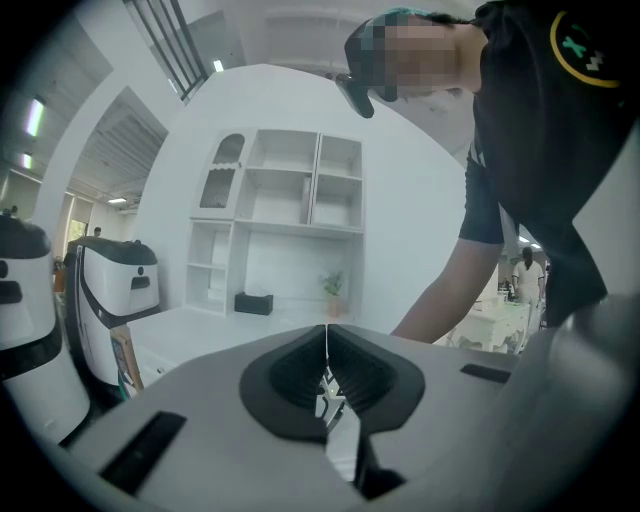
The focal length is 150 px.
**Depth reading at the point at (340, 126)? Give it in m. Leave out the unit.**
1.125

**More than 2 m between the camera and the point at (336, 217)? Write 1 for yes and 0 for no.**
0

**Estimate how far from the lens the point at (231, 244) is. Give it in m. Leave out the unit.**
0.723

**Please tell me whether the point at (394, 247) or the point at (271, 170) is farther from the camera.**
point at (394, 247)

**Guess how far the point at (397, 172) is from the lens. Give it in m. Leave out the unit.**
1.148

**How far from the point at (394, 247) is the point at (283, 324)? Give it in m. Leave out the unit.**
0.921

